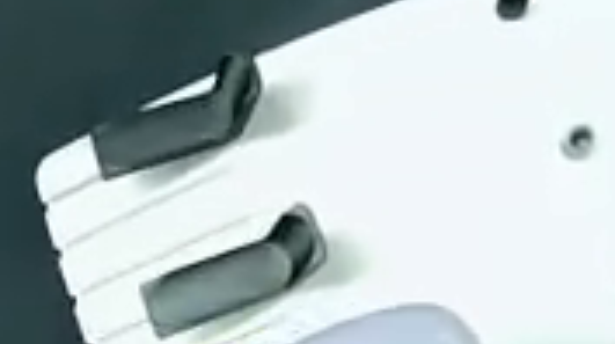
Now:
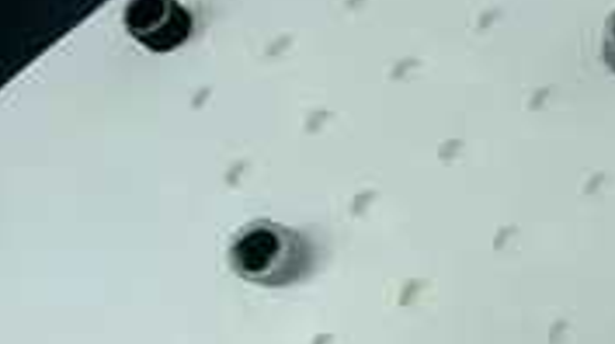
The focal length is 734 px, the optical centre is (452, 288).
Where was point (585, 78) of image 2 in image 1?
out of view
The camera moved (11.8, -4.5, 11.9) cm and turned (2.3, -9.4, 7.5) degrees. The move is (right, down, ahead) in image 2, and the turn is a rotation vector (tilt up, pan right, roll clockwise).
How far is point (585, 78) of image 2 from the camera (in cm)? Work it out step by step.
Same point in image 1: out of view, so can't triangulate
Estimated depth ≈ 13.6 cm
